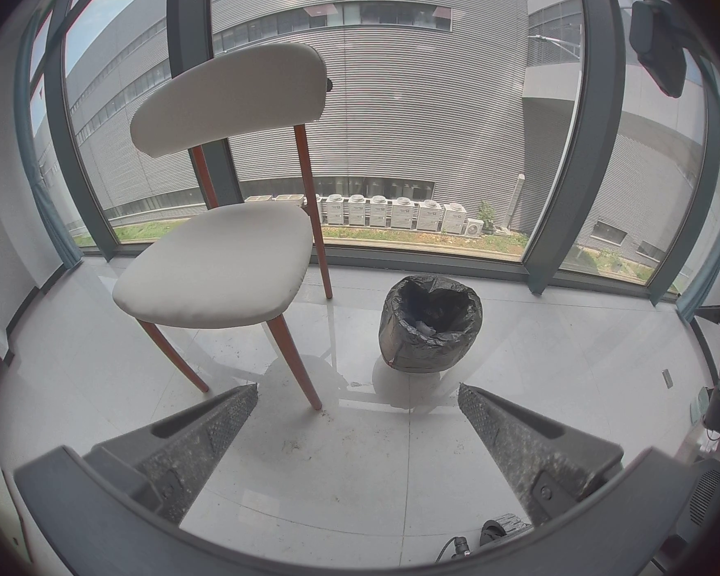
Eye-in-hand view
**Calculate the distance from the spot at (421, 303) to the spot at (307, 467). Answer in millimetres. Tell me briefly.**
Around 528 mm.

**Range to the spot at (177, 261)? Answer in millimetres. Answer in a sentence.**
It's roughly 298 mm from the lens.

**Who's closer to the camera, the spot at (534, 212) or the spot at (421, 303)? Answer in a sentence.**
It looks like the spot at (421, 303) is nearer.

